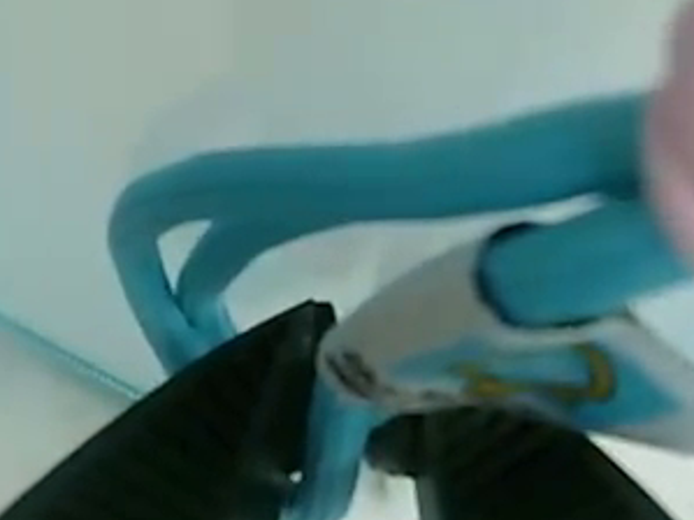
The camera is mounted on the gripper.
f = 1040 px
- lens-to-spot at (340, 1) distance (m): 0.24
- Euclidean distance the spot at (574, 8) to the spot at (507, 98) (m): 0.03
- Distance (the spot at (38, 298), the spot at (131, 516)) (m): 0.12
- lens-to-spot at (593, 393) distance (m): 0.08
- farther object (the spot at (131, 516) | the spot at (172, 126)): spot at (172, 126)
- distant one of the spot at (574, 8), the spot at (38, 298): spot at (574, 8)
